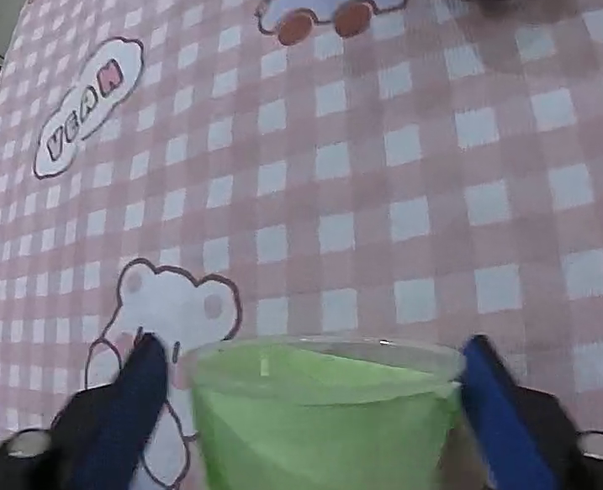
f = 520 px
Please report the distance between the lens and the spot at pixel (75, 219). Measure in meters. Its depth is about 0.237m.
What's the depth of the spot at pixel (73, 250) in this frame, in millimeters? Around 232mm.
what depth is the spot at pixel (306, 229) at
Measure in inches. 6.5in, roughly.
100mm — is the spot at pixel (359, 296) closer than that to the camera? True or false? False
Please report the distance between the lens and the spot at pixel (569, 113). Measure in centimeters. It's 12.9cm away.
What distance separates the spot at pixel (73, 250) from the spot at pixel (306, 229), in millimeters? I get 129mm.
